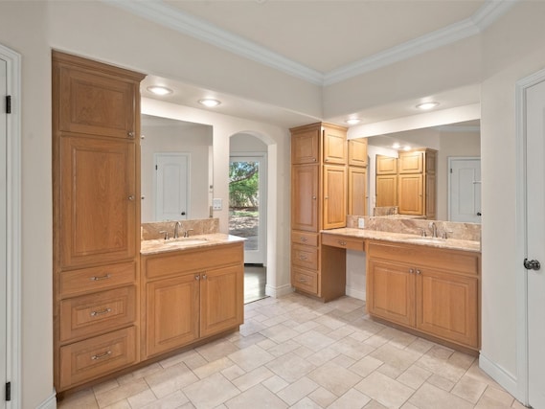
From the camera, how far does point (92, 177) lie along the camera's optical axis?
2.03m

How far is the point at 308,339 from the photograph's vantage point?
9.18 ft

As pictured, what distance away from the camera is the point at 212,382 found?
2.15m

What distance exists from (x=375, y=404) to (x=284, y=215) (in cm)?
245

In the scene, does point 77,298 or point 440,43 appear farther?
point 440,43

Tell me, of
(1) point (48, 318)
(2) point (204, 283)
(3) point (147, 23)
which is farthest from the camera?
(2) point (204, 283)

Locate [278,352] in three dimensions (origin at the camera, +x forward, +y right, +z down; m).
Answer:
(2.56, 0.05, 1.28)

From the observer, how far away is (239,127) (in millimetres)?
3515

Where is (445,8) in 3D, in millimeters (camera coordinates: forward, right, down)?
(2203, 1283, -1453)

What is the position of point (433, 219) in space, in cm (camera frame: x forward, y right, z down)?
(322, 174, 17)

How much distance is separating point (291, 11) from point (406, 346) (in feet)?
9.83

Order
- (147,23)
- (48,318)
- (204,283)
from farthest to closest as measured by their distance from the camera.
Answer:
1. (204,283)
2. (147,23)
3. (48,318)

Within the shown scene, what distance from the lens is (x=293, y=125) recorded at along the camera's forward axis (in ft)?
12.9

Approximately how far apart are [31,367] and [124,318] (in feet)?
1.89

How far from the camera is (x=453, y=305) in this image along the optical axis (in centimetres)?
257

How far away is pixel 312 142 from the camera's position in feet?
12.4

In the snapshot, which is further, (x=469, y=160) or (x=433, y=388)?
(x=469, y=160)

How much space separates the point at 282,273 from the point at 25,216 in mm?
2912

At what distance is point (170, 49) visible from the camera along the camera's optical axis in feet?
7.67

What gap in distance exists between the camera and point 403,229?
11.4 ft

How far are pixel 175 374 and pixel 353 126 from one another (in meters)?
3.40

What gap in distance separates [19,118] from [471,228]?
11.9 feet

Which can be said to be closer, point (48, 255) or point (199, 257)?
point (48, 255)
